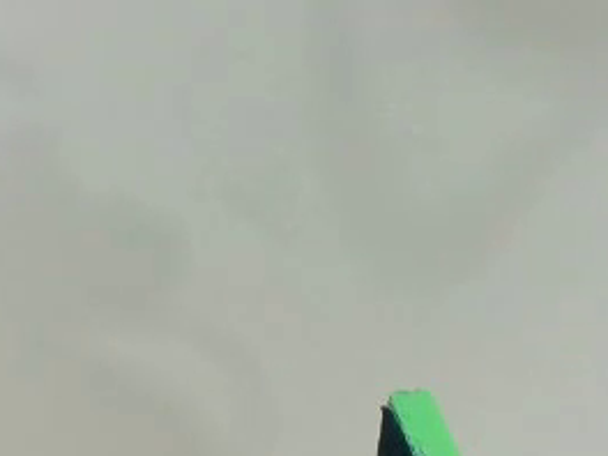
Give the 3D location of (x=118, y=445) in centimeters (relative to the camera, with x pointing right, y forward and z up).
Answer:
(-8.7, 38.8, -10.6)

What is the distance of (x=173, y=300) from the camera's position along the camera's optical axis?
397 millimetres

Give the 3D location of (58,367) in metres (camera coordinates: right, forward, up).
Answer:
(-0.118, 0.390, -0.069)

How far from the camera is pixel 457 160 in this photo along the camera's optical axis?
16.26 inches

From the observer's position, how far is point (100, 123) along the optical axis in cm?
40.4

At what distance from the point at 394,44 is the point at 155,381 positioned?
206mm

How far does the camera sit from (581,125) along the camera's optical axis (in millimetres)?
419

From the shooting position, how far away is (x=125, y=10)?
16.21 inches

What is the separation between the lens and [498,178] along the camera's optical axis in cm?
41.4

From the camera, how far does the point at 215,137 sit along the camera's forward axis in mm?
407

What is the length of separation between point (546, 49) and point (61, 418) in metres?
0.31

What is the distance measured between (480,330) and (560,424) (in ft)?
0.21

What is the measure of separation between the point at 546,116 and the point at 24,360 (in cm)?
29.1

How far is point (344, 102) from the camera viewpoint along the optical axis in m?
0.41

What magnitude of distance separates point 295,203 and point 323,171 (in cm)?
2.1

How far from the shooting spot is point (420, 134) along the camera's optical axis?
1.356 ft

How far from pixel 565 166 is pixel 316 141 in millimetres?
130

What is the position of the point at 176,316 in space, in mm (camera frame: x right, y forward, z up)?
(-61, 397, -43)
